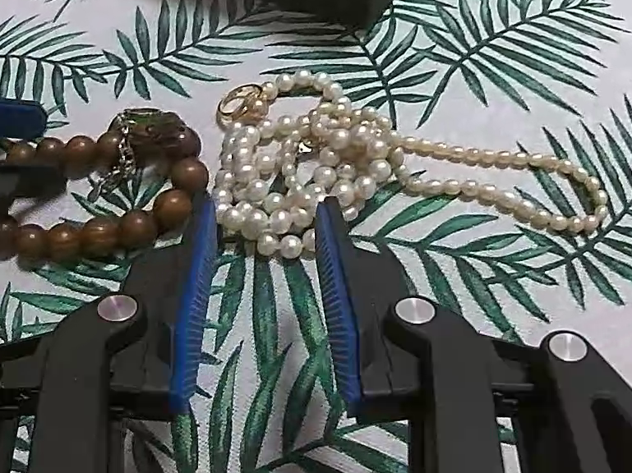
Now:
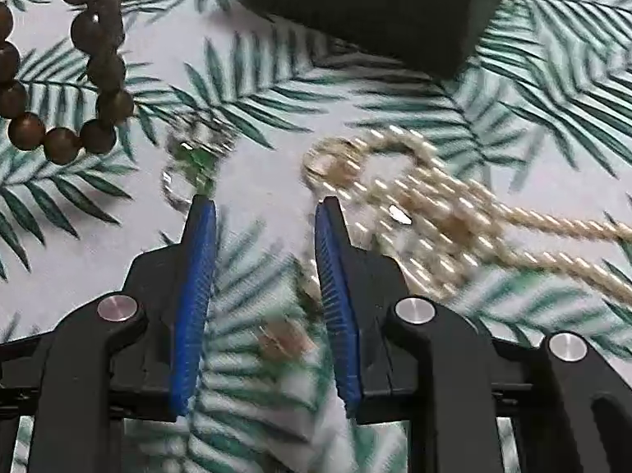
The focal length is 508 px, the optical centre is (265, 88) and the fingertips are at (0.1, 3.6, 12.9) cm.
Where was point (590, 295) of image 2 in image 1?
[501, 220]
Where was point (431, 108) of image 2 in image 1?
[343, 55]
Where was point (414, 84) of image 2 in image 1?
[328, 35]
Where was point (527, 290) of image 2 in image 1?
[433, 215]
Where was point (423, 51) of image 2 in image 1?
[336, 4]
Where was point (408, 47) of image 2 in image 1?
[322, 2]
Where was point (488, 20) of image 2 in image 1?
out of view
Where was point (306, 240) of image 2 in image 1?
[217, 175]
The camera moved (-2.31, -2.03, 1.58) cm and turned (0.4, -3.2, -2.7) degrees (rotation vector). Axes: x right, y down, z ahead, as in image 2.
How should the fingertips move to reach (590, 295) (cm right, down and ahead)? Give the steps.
Match in image 1: (501, 220)
Lens distortion: too large to triangulate
Depth by eye ~ 13.7 cm
Right of the camera ~ 11.1 cm
Down from the camera ~ 7.1 cm
From the fingertips = (right, down, depth) - fingertips = (11.1, 7.1, 13.7) - (0.1, 3.6, 12.9) = (11.0, 3.5, 0.8) cm
Between the fingers? no
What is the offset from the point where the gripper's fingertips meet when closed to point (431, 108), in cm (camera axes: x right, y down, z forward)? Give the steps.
Match in image 1: (343, 55)
Lens distortion: too large to triangulate
Depth by eye ~ 20.9 cm
Right of the camera ~ 7.1 cm
Down from the camera ~ 0.8 cm
From the fingertips = (right, down, depth) - fingertips = (7.1, 0.8, 20.9) - (0.1, 3.6, 12.9) = (7.0, -2.8, 8.0) cm
Between the fingers? no
